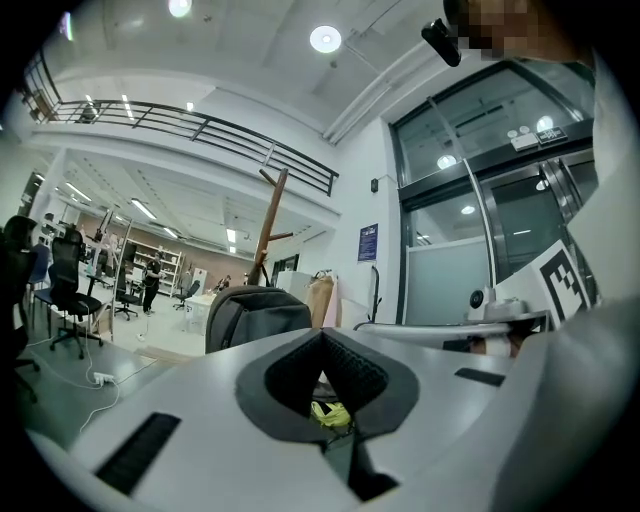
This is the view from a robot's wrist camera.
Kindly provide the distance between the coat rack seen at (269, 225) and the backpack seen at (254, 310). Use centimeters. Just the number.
29

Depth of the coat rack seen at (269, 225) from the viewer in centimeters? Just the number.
51

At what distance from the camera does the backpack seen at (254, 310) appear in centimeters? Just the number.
35

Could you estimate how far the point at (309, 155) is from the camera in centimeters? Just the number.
283

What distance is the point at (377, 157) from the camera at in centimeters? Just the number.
204

